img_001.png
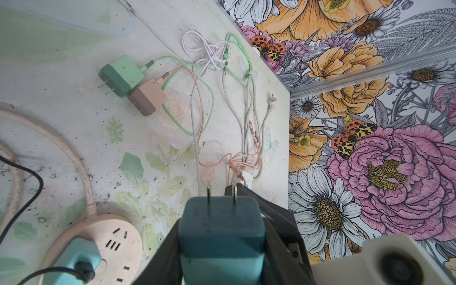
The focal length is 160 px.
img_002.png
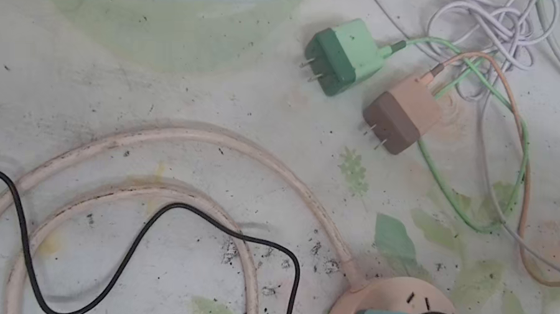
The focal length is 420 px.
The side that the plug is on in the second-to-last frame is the left.
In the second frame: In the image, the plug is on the right.
